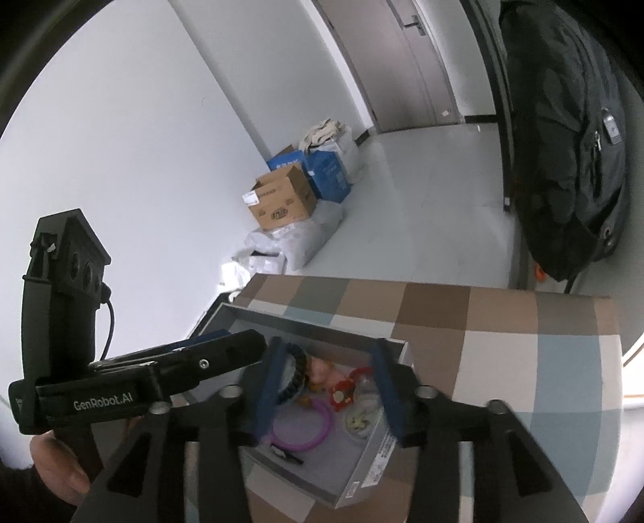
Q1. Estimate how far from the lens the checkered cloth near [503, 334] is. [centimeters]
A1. Maybe 15.4 cm.

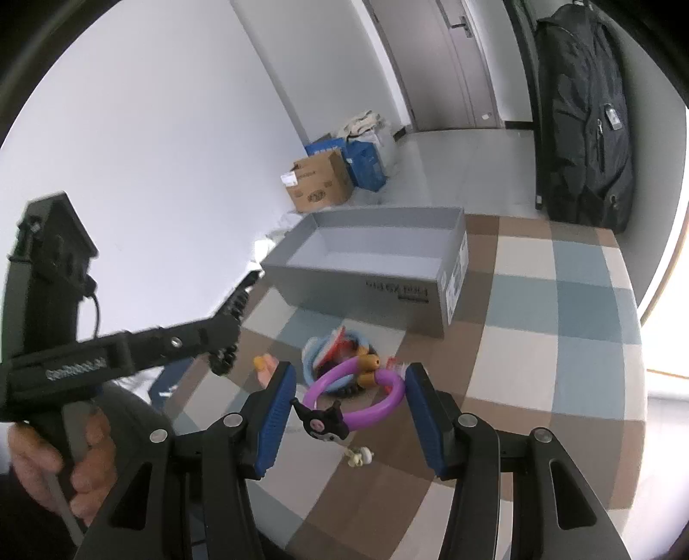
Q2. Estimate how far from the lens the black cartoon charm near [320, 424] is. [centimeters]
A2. Maybe 10.7 cm.

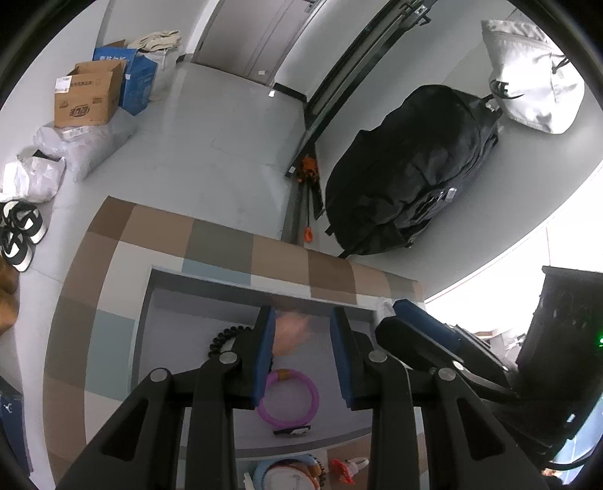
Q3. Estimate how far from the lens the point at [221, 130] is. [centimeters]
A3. Maybe 103.0 cm.

